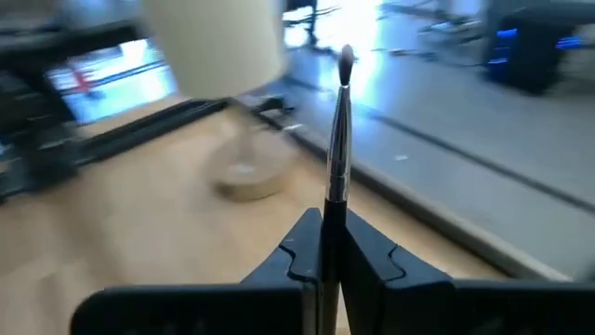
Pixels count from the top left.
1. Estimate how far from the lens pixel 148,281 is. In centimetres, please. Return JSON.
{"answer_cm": 36.0}
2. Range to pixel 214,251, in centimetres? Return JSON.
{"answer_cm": 38.7}
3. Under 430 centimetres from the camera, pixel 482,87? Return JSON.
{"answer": true}
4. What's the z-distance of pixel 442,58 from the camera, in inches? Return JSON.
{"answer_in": 114.5}
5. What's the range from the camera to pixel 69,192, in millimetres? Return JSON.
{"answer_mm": 503}
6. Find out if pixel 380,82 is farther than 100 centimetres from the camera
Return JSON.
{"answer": true}
